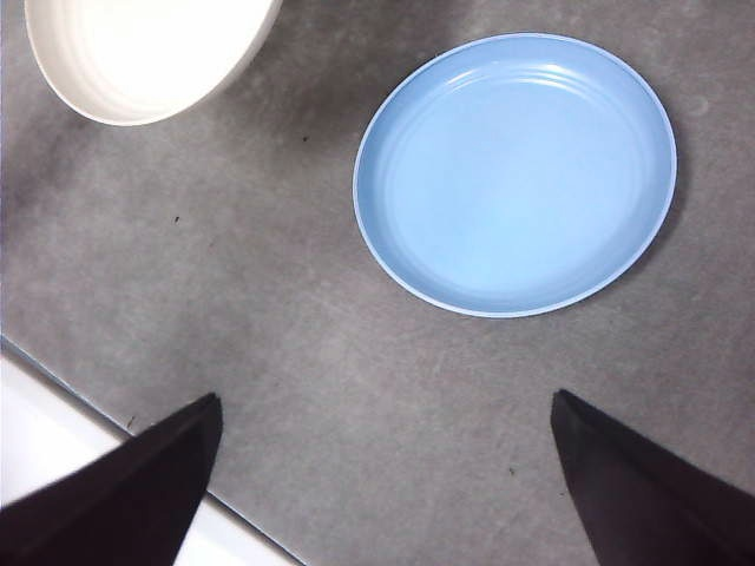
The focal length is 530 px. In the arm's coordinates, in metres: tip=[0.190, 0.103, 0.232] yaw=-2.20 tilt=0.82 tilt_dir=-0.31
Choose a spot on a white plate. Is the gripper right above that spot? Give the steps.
White plate: at (143, 53)
Where the gripper would land: (500, 466)
Error right in the picture ≈ -0.206 m
Error up in the picture ≈ 0.259 m
Picture right, in the arm's axes = (cos(yaw), sin(yaw)) = (cos(-2.20), sin(-2.20)) = (-0.589, -0.808)
Picture up, in the arm's axes = (-sin(yaw), cos(yaw)) = (0.808, -0.589)
Move = error right × picture right + error up × picture up = -0.206 × (-0.589, -0.808) + 0.259 × (0.808, -0.589) = (0.331, 0.014) m
New position = tip + move = (0.190, 0.103) + (0.331, 0.014) = (0.521, 0.117) m
Distance to move = √(0.331² + 0.014²) = 0.331 m
Lined up (within 0.02 m)? 0.331 ≥ 0.02, so no
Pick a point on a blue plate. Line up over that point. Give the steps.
Blue plate: at (516, 171)
Where the gripper would land: (500, 466)
Error right in the picture ≈ 0.026 m
Error up in the picture ≈ 0.186 m
Picture right, in the arm's axes = (cos(yaw), sin(yaw)) = (cos(-2.20), sin(-2.20)) = (-0.589, -0.808)
Picture up, in the arm's axes = (-sin(yaw), cos(yaw)) = (0.808, -0.589)
Move = error right × picture right + error up × picture up = 0.026 × (-0.589, -0.808) + 0.186 × (0.808, -0.589) = (0.135, -0.131) m
New position = tip + move = (0.190, 0.103) + (0.135, -0.131) = (0.325, -0.028) m
Distance to move = √(0.135² + (-0.131)²) = 0.188 m
Lined up to begin with (within 0.02 m)? 0.188 ≥ 0.02, so no
